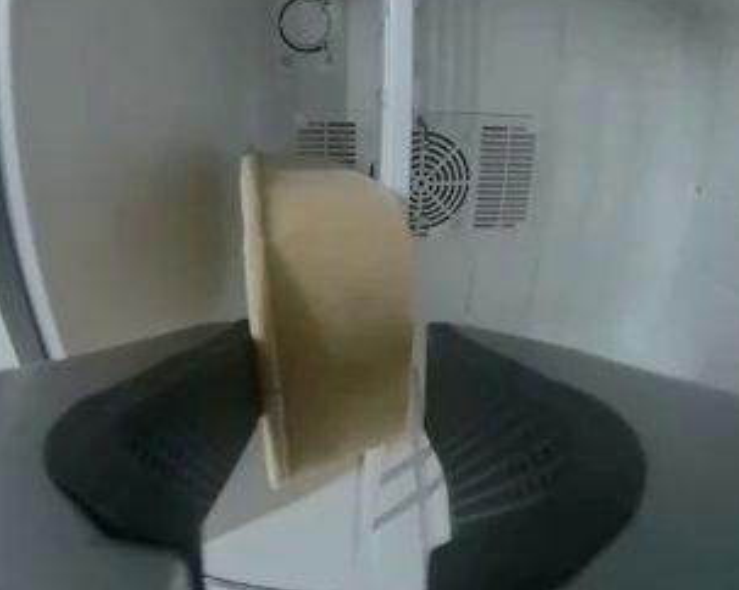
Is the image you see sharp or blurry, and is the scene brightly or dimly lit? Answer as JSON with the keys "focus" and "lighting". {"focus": "blurry", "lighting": "dim"}
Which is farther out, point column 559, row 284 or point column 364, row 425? point column 559, row 284
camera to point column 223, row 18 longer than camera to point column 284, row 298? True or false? True
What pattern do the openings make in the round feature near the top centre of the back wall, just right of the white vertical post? They form concentric rings of dark, curved slots.
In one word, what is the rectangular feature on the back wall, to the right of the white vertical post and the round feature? Vent
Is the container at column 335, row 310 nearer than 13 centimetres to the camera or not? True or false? True
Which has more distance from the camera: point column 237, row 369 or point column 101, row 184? point column 101, row 184
